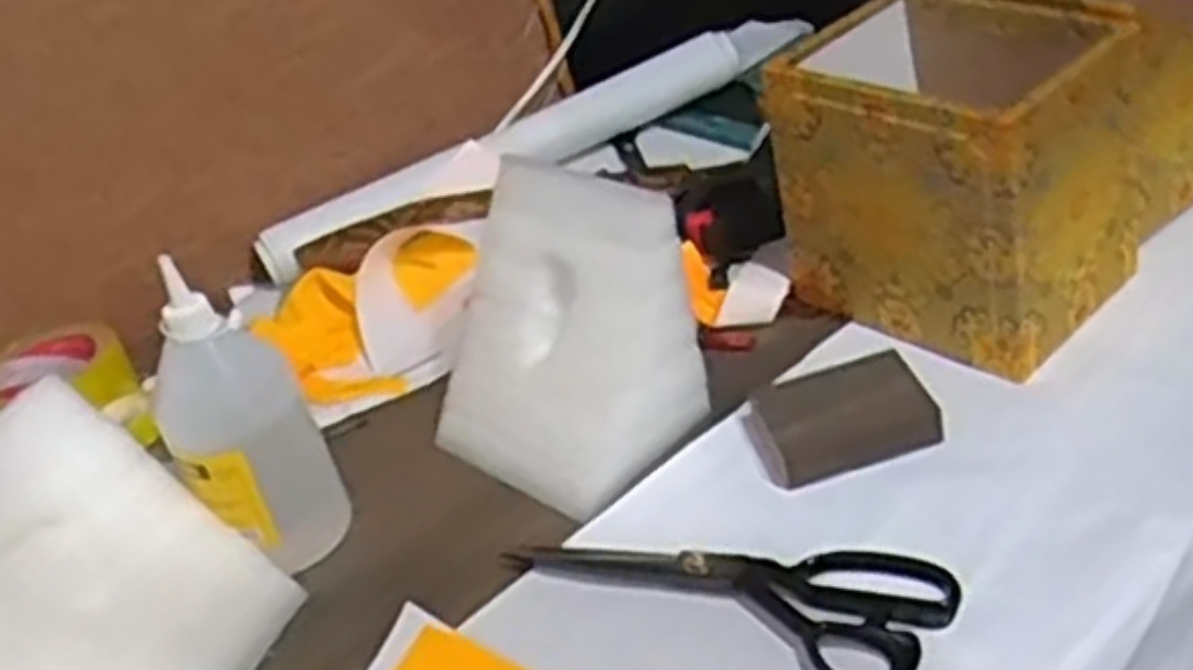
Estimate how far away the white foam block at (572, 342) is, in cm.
76.7
